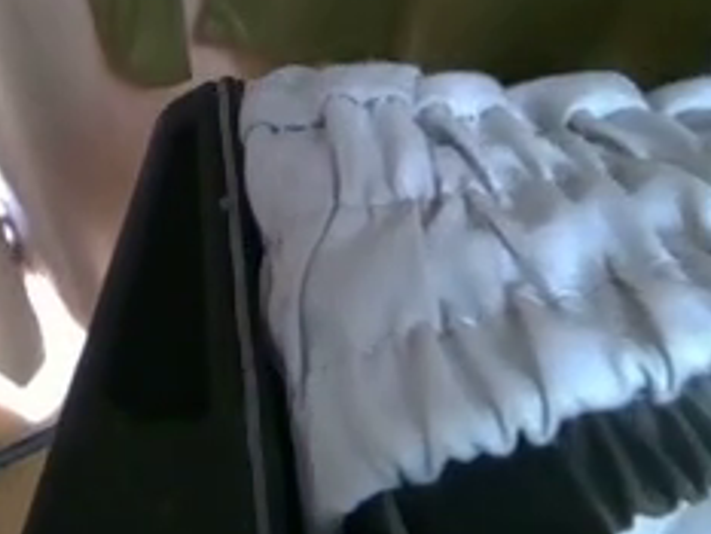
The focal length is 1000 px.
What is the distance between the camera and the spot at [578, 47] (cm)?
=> 63.7 cm
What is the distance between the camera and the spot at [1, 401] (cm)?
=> 104.1 cm
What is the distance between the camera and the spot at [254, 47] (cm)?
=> 73.1 cm
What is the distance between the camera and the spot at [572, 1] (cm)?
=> 60.3 cm
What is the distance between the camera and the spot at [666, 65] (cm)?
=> 60.5 cm
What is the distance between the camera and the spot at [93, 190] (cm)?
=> 91.4 cm
